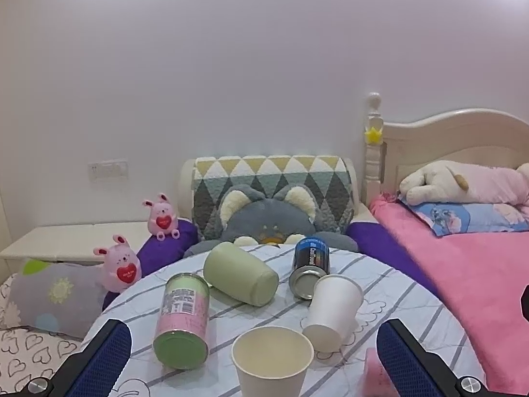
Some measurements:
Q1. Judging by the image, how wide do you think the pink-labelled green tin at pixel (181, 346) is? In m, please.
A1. Approximately 0.058 m.

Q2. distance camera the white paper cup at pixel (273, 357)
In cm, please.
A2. Approximately 27.0 cm.

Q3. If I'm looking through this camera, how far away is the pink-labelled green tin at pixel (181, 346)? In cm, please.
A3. Approximately 30.7 cm.

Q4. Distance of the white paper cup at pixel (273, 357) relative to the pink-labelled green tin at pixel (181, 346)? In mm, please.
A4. Approximately 104 mm.

